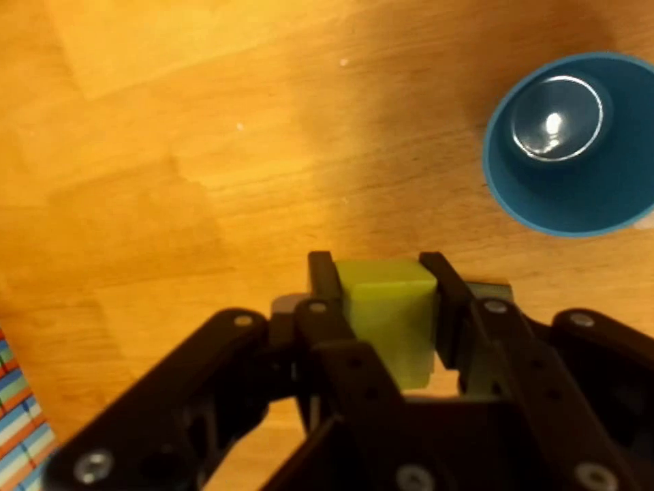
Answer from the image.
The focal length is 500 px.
Looking at this photo, what's the depth of the yellow block located at x=390, y=314?
a) 232 millimetres b) 583 millimetres c) 146 millimetres d) 367 millimetres
-> c
Estimate the camera's range to the cup located at x=648, y=161.
a) 484 millimetres b) 244 millimetres c) 344 millimetres d) 173 millimetres
-> b
Taking point x=381, y=378 as the reference, how far behind it is point x=219, y=304 in depth?
a) 1129 millimetres b) 762 millimetres c) 514 millimetres d) 347 millimetres
-> d
Depth estimate for point x=332, y=69, please.
a) 158 millimetres b) 34 millimetres c) 73 millimetres d) 339 millimetres
-> d
Which object, point x=45, y=339 or point x=449, y=84, has more distance to the camera?
a) point x=45, y=339 b) point x=449, y=84
-> a
